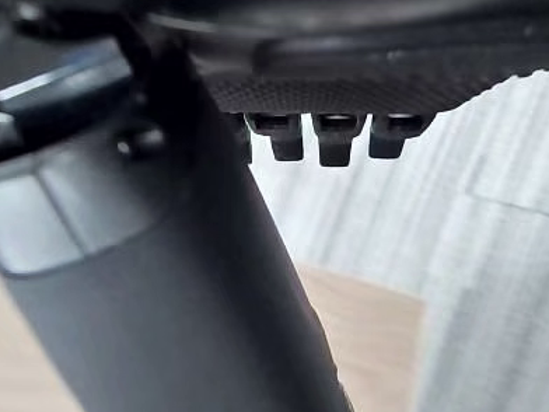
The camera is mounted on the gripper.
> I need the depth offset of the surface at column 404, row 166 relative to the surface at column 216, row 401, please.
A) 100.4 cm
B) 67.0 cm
B
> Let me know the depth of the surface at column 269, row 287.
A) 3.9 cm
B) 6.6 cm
B
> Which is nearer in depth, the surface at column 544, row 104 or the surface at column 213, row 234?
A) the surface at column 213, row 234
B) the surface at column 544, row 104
A
